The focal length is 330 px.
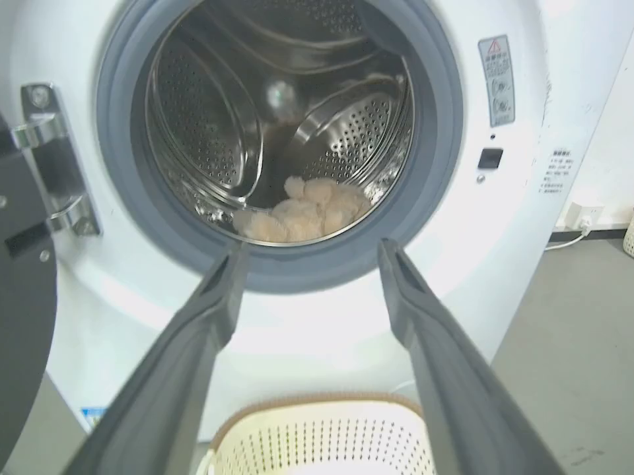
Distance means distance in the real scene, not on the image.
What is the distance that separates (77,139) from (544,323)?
97.2 cm

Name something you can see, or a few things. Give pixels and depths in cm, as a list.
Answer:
- cream basket [326,429]: 47.1 cm
- beige plush laundry [300,211]: 53.8 cm

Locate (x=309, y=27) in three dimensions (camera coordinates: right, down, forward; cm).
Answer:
(-1.5, -37.5, 55.8)

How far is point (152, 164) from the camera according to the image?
33.2 cm

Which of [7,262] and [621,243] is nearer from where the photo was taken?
[7,262]

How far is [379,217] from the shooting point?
0.410 m

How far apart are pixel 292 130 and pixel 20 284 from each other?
20.38 inches

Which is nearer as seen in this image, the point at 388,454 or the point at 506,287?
the point at 506,287

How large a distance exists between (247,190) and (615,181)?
1.169 metres

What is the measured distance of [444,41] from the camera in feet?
0.875

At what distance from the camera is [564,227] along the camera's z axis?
1.053 m

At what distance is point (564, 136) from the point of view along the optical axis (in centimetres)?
30.3

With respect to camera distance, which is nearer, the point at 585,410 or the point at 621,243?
the point at 585,410

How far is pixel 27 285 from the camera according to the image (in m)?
0.257

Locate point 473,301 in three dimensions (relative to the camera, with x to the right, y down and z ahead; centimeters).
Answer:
(19.8, 8.1, 40.7)

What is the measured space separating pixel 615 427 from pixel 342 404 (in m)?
0.542

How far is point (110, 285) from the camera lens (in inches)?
13.80

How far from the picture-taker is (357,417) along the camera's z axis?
1.527ft
